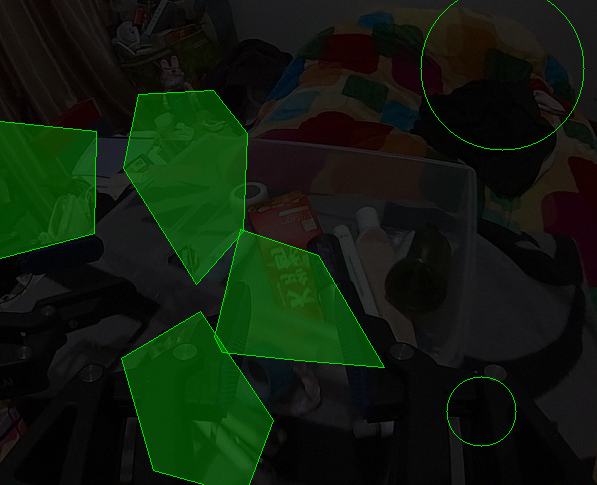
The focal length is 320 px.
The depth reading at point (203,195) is 12.4 inches.
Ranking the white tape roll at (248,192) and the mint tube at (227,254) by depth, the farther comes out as the white tape roll.
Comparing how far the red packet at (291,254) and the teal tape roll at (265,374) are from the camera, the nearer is the teal tape roll.
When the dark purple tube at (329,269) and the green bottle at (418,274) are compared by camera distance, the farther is the dark purple tube.
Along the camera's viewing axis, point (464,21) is 22.4 inches out.
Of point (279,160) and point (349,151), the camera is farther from point (279,160).
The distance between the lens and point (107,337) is 8.9 inches.
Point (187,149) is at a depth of 11.1 inches.
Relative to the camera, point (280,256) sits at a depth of 9.9 inches.
